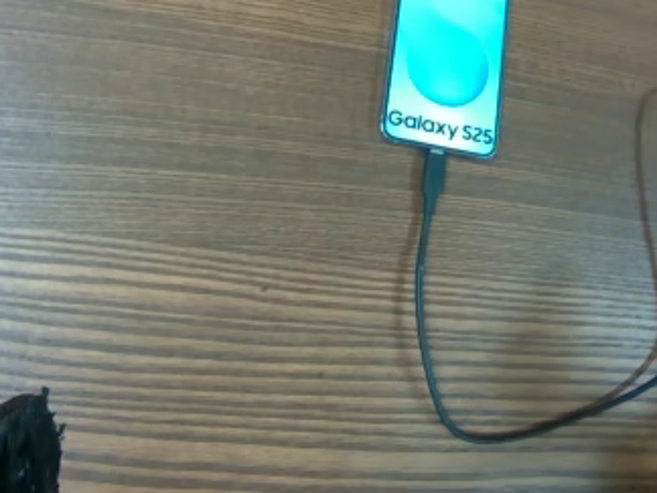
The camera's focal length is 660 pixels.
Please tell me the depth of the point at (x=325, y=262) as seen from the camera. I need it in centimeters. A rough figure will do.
36 cm
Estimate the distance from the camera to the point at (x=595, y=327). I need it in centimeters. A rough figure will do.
39 cm
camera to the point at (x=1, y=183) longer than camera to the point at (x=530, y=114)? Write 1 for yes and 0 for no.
0
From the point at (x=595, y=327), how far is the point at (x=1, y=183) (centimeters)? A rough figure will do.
33 cm
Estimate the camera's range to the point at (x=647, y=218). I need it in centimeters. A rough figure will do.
40 cm
